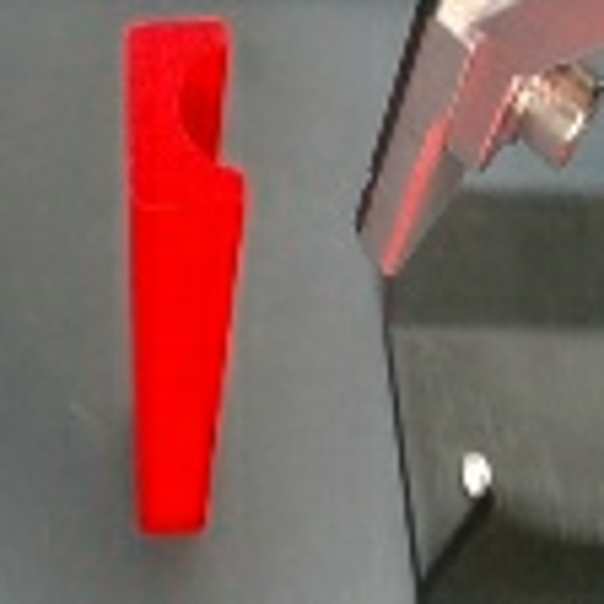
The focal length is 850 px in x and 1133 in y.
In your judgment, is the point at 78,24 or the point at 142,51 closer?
the point at 142,51

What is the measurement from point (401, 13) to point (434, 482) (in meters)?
0.176

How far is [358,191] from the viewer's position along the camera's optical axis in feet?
1.191

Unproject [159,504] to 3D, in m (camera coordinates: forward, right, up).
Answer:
(0.270, -0.045, -0.048)

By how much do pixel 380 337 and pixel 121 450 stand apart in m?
0.105

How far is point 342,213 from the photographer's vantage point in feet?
1.174

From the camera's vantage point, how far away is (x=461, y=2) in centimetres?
11.4

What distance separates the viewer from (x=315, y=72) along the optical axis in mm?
385

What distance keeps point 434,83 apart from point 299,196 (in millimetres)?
240

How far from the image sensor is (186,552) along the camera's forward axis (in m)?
0.294

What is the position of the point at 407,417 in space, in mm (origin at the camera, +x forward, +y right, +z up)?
(320, 36, -30)

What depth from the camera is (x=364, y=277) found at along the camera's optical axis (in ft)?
1.142

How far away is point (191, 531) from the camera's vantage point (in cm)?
29.2

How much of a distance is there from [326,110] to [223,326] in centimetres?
18.8

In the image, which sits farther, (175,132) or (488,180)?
(488,180)

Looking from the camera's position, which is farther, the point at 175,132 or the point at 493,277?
the point at 493,277

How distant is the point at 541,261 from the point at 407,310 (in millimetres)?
51

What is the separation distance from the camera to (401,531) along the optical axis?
0.311 meters

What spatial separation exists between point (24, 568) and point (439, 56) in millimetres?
221

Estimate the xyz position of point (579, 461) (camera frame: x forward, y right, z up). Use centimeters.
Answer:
(32.5, 9.5, -4.0)

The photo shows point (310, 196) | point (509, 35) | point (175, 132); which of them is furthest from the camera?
point (310, 196)

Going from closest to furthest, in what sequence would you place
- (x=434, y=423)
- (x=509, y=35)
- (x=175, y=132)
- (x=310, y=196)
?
(x=509, y=35), (x=175, y=132), (x=434, y=423), (x=310, y=196)

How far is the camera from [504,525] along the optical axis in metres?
0.247
